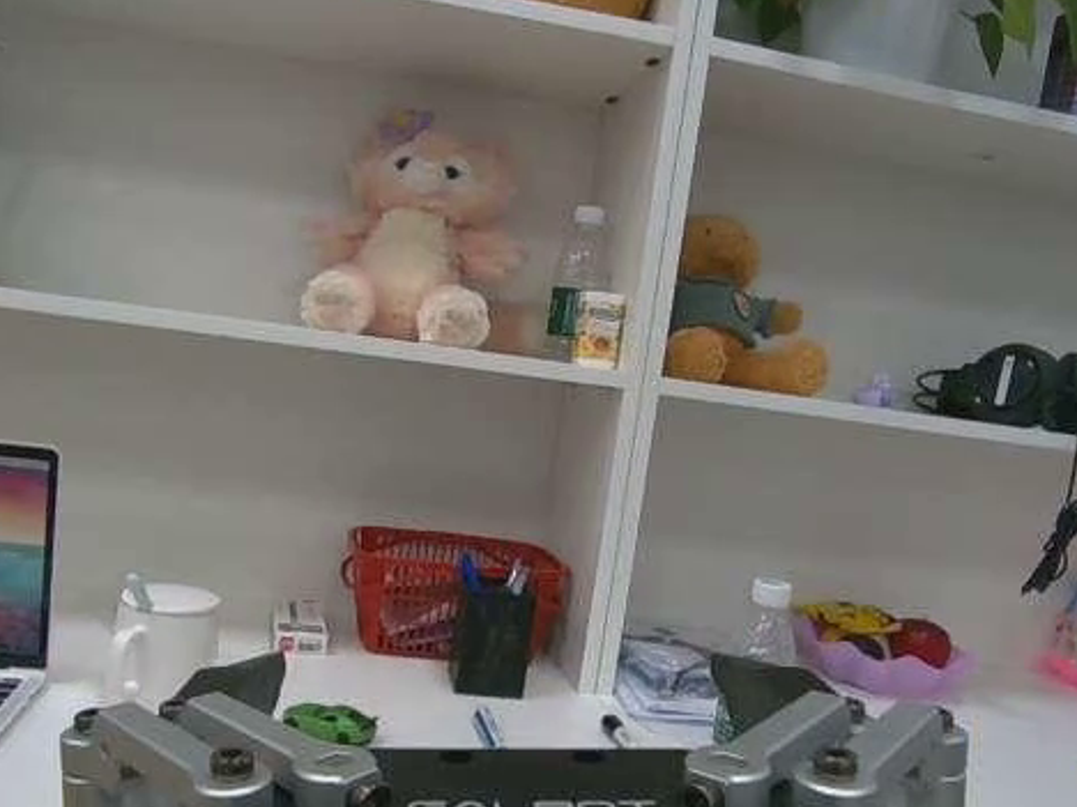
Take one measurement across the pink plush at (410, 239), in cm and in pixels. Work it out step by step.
Actual size ≈ 18.8 cm
Opposite edges: (355, 214), (506, 282)
Size in the image = √((506 − 355)² + (282 − 214)²) = 166 px
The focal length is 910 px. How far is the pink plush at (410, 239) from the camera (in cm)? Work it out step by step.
Distance = focal length × actual size / size in the image = 910 × 18.8 / 166 = 103.1 cm
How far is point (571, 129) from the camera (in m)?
1.125
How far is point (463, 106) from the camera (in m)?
1.101
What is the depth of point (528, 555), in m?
1.158
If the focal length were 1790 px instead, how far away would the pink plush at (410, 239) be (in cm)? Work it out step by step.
Distance = focal length × actual size / size in the image = 1790 × 18.8 / 166 = 202.7 cm
